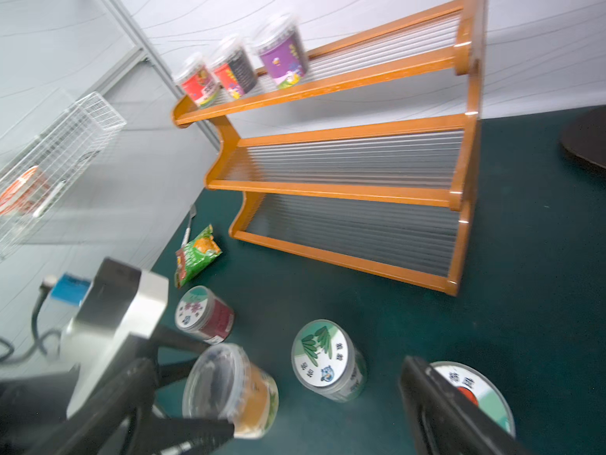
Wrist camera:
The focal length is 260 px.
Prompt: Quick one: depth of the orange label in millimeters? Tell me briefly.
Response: Depth: 225mm.

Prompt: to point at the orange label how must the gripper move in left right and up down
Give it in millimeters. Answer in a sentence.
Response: Move the gripper 17mm left and 137mm down.

